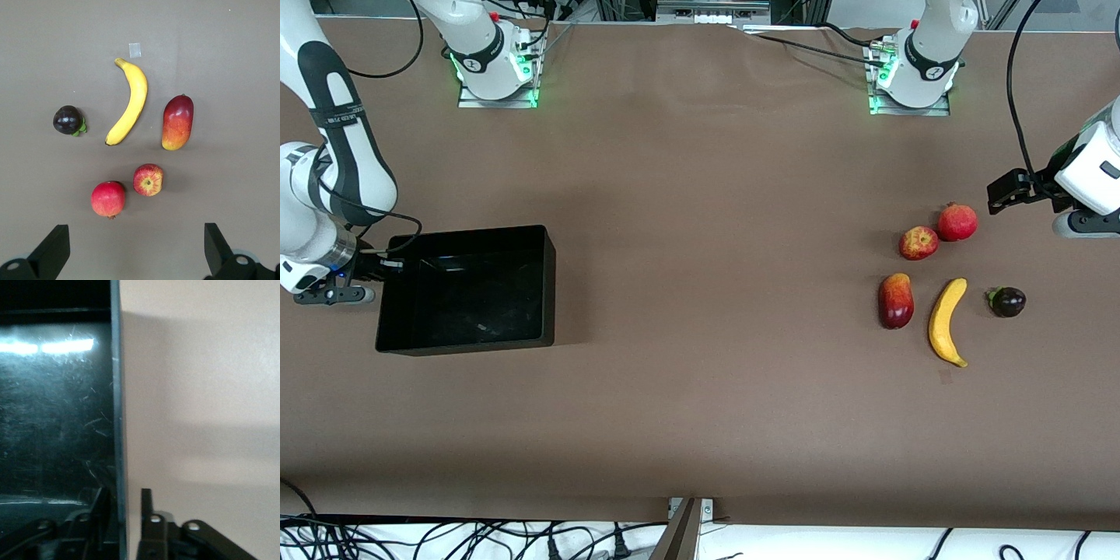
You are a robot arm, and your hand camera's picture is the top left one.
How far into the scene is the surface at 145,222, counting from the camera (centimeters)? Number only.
57.6
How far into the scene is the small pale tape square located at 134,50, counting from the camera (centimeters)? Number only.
49.8
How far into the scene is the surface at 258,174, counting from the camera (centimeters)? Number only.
53.0
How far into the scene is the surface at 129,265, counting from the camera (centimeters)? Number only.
60.4
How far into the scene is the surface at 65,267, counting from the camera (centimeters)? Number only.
61.9
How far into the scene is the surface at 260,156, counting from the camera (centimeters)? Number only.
52.2
